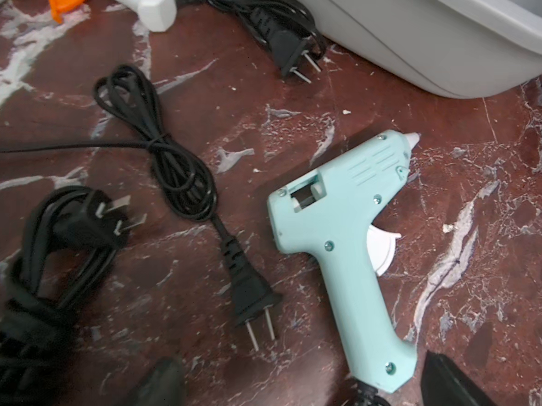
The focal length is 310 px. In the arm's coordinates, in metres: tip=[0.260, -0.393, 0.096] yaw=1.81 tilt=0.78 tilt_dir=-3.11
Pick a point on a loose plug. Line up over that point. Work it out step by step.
Loose plug: pixel (251, 300)
Going straight down, the gripper lands at: (272, 334)
Offset right in the image ≈ -0.013 m
Offset up in the image ≈ 0.018 m
Image right, in the arm's axes = (cos(yaw), sin(yaw)) = (cos(1.81), sin(1.81)) = (-0.237, 0.972)
Image up, in the arm's axes = (-sin(yaw), cos(yaw)) = (-0.972, -0.237)
Move = offset right × image right + offset up × image up = -0.013 × (-0.237, 0.972) + 0.018 × (-0.972, -0.237) = (-0.014, -0.017) m
New position = tip + move = (0.260, -0.393) + (-0.014, -0.017) = (0.246, -0.410) m
Length of the move = √((-0.014)² + (-0.017)²) = 0.022 m
Lined up before the move (within 0.02 m)? 0.022 ≥ 0.02, so no
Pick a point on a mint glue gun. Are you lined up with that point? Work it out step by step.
Mint glue gun: pixel (339, 224)
Going straight down, the gripper lands at: (272, 334)
Offset right in the image ≈ 0.033 m
Offset up in the image ≈ 0.054 m
Image right, in the arm's axes = (cos(yaw), sin(yaw)) = (cos(1.81), sin(1.81)) = (-0.237, 0.972)
Image up, in the arm's axes = (-sin(yaw), cos(yaw)) = (-0.972, -0.237)
Move = offset right × image right + offset up × image up = 0.033 × (-0.237, 0.972) + 0.054 × (-0.972, -0.237) = (-0.060, 0.019) m
New position = tip + move = (0.260, -0.393) + (-0.060, 0.019) = (0.200, -0.374) m
Length of the move = √((-0.060)² + 0.019²) = 0.063 m
Lined up (within 0.02 m)? 0.063 ≥ 0.02, so no
